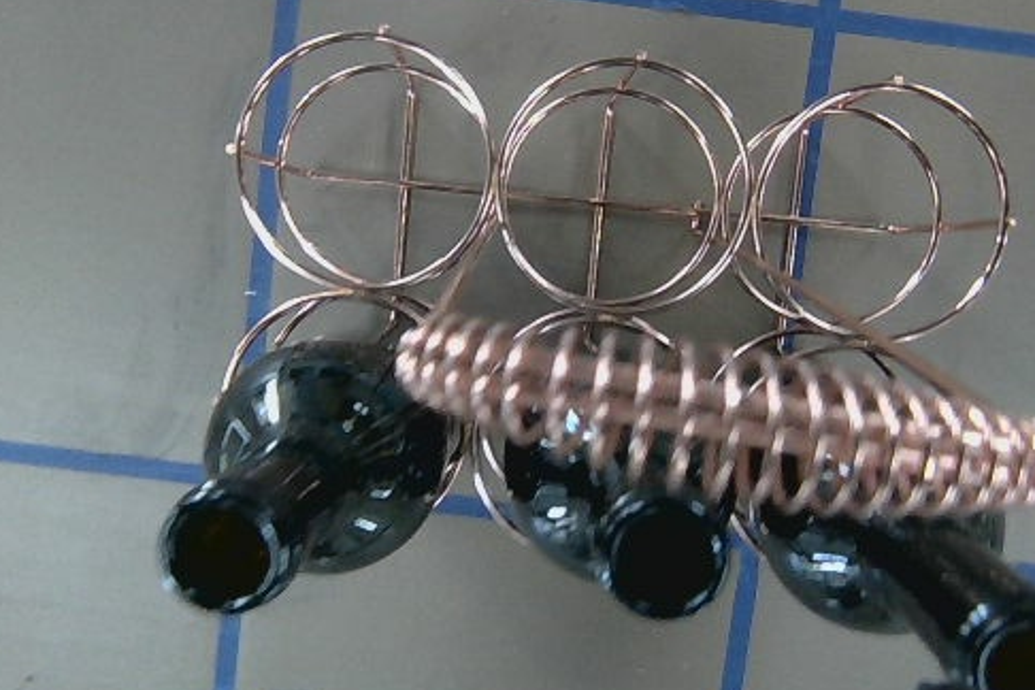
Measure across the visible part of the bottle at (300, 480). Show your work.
Actual size ≈ 6.8 cm
Opposite edges: (205, 440), (417, 530)
Size in pixels = √((417 - 205)² + (530 - 440)²) = 230 px
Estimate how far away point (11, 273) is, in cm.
44.8
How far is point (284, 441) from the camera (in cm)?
24.9
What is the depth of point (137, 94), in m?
0.439
